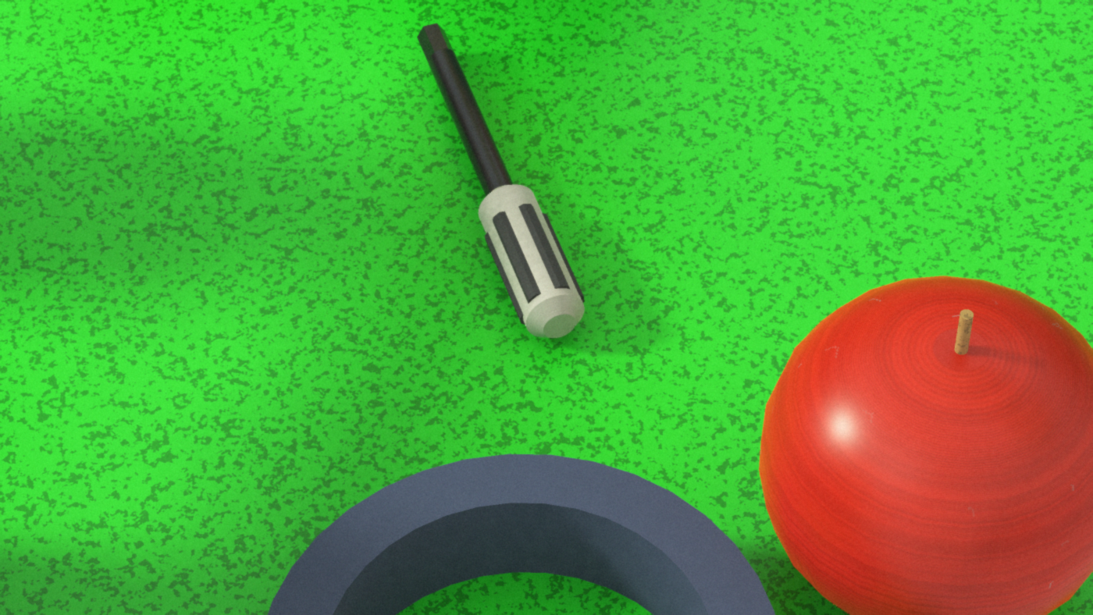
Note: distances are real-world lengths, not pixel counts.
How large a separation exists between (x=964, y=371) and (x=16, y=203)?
9.42 inches

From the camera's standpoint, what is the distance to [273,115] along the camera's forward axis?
2.079 ft

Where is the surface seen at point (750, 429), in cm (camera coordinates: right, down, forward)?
(4.4, 2.6, 56.9)

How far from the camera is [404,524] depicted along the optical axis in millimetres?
524

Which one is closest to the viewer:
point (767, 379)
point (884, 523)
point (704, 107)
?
point (884, 523)

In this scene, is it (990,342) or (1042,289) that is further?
(1042,289)

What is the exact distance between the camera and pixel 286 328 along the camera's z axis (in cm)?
59.0

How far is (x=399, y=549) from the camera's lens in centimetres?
52.4

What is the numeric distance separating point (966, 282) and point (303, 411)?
150 mm

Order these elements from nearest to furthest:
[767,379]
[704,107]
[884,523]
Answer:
1. [884,523]
2. [767,379]
3. [704,107]

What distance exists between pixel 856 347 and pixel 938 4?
178 millimetres

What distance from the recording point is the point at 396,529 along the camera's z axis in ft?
1.716

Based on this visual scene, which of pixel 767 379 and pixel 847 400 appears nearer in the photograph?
pixel 847 400

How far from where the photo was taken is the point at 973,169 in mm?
618

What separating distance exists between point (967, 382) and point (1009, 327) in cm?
1.7

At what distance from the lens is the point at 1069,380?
19.55 inches

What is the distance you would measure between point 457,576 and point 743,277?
10.4cm

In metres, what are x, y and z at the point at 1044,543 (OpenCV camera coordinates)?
(0.092, 0.044, 0.490)

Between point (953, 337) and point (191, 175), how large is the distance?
0.675ft

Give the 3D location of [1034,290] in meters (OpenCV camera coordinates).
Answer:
(0.110, -0.004, 0.593)

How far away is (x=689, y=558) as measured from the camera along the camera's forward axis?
1.698 feet

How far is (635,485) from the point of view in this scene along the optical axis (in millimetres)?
529
